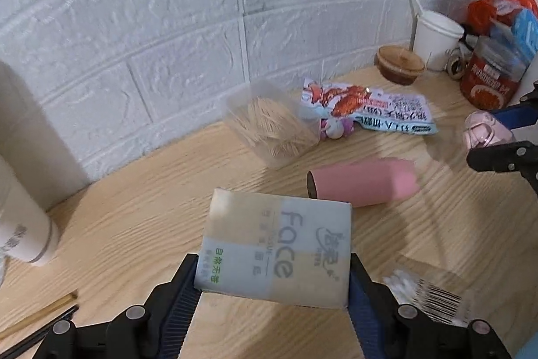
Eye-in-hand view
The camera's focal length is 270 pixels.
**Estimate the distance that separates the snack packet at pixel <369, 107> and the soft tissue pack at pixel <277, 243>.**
231mm

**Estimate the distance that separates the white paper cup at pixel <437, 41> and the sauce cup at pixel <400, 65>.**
77mm

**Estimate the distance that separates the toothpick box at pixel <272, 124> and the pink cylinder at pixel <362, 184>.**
108mm

